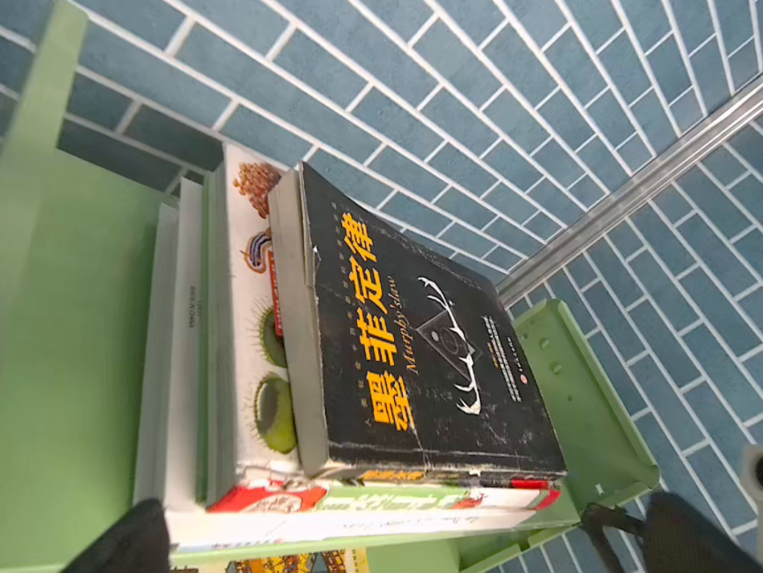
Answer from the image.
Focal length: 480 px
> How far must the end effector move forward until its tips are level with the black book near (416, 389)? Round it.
13 centimeters
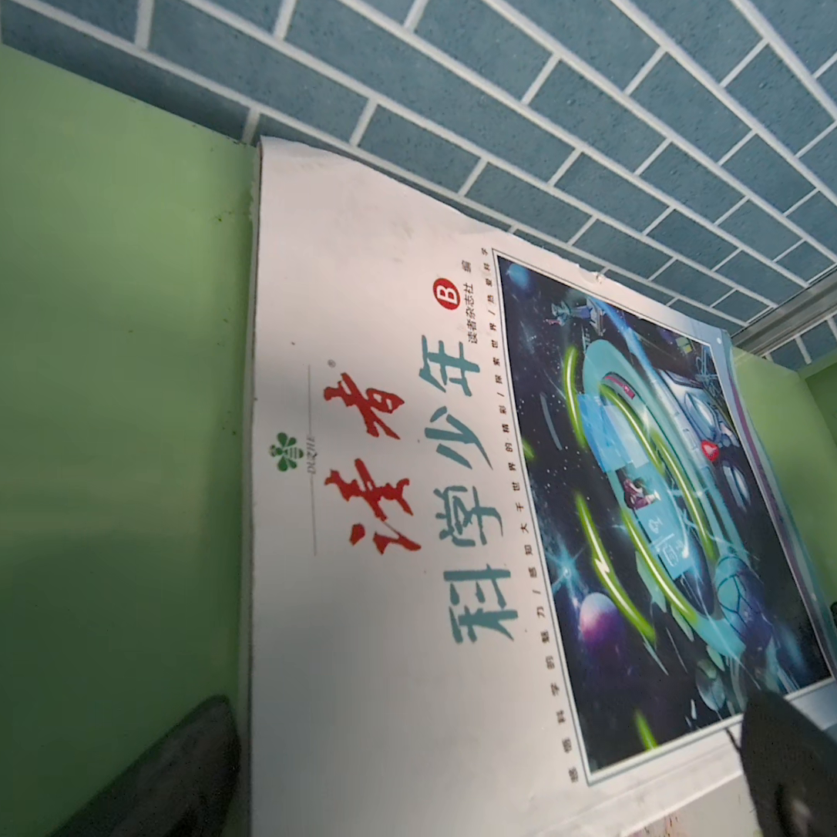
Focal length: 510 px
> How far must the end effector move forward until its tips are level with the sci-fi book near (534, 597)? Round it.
5 centimeters
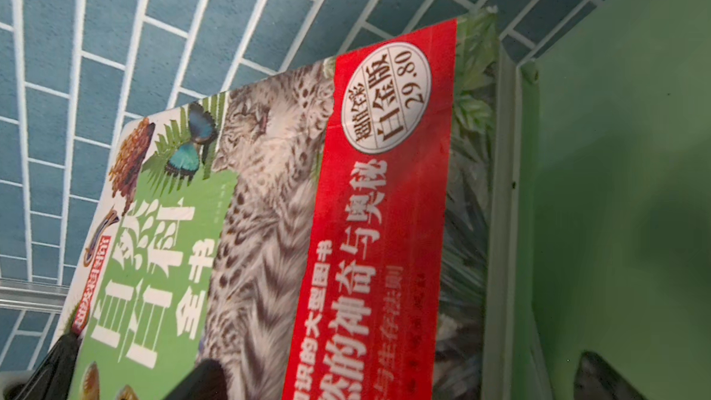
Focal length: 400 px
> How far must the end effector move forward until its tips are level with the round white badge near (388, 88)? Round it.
7 centimeters
